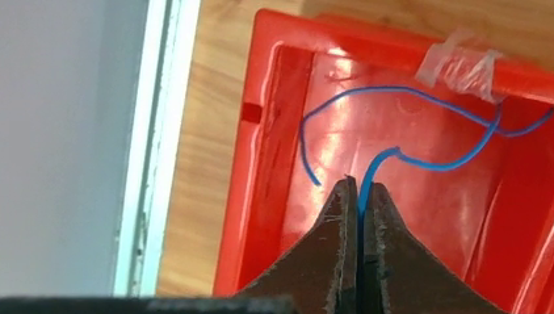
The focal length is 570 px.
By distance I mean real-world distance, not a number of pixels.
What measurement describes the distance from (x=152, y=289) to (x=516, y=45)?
0.236 metres

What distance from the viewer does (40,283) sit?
12.21 inches

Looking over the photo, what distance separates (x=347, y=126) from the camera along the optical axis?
27.0 cm

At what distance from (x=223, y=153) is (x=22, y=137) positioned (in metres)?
0.088

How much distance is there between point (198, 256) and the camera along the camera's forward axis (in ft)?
1.051

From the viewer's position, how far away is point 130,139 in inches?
14.13

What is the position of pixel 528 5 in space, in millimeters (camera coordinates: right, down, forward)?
(110, -66, 232)

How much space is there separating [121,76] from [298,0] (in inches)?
4.80

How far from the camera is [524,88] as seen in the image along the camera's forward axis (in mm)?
171

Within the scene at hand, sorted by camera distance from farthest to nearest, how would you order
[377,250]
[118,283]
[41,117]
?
[118,283], [41,117], [377,250]

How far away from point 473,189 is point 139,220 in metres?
0.207

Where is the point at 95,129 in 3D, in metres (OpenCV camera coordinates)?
(-0.094, -0.015, 0.318)

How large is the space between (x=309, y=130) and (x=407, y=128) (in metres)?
0.047

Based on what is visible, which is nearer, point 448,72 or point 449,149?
point 448,72

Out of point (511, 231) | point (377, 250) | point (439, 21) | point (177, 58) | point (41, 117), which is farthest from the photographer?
point (177, 58)

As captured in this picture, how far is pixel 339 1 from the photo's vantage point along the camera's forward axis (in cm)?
25.2

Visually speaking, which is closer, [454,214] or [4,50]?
[4,50]

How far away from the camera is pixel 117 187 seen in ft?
1.204

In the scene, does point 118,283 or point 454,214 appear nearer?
point 454,214

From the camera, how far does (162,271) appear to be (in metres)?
0.330

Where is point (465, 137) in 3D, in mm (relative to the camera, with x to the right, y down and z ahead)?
(89, -9, 258)

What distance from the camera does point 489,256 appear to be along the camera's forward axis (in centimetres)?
25.7
